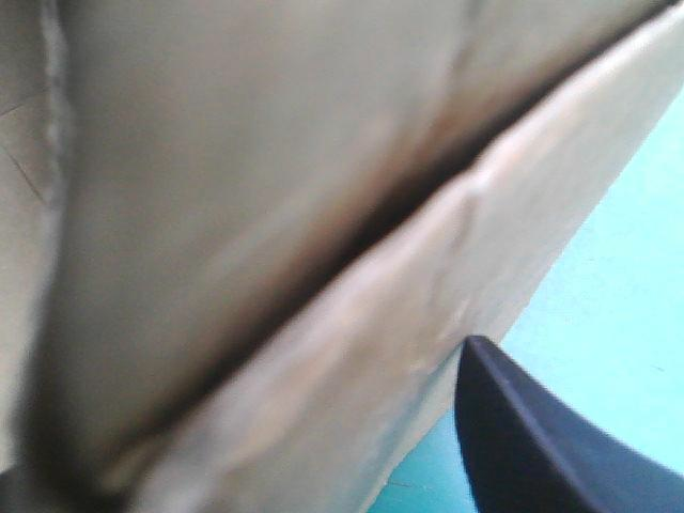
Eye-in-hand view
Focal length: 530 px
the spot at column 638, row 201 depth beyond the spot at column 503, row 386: 144 mm
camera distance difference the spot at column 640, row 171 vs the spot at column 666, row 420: 44 mm
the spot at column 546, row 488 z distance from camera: 73 mm
